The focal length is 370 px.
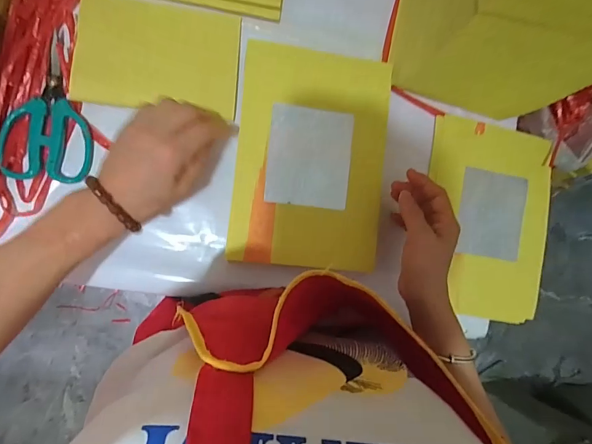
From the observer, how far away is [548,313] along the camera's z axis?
1.51 meters

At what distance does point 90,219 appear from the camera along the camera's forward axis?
282 millimetres

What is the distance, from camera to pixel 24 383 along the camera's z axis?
1150 millimetres

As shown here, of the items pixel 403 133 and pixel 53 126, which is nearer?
pixel 53 126

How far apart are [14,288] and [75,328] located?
3.699 ft

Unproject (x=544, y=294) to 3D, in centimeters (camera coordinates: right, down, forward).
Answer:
(101.0, 29.3, 149.5)

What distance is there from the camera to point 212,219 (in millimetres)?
408

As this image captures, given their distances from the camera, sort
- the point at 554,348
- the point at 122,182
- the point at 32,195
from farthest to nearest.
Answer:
the point at 554,348, the point at 32,195, the point at 122,182

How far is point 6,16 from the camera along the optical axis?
13.95 inches

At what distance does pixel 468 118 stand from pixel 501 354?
1.38 meters

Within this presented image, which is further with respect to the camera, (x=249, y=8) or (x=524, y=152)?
(x=524, y=152)

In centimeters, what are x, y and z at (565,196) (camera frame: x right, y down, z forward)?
(113.0, -10.7, 153.8)

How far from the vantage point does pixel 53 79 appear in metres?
0.38

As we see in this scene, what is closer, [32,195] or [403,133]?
[32,195]

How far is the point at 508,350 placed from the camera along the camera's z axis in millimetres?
1483

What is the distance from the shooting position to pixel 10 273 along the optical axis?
0.836 ft

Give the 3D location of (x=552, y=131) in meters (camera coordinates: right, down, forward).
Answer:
(0.331, -0.116, 0.473)

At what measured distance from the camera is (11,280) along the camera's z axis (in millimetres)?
255

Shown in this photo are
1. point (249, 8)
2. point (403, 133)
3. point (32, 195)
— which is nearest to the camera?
point (32, 195)

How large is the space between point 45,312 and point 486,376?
5.318 ft

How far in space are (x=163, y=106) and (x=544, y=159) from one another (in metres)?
0.46

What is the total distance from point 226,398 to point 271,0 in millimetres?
394

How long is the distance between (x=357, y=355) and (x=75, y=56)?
0.39m
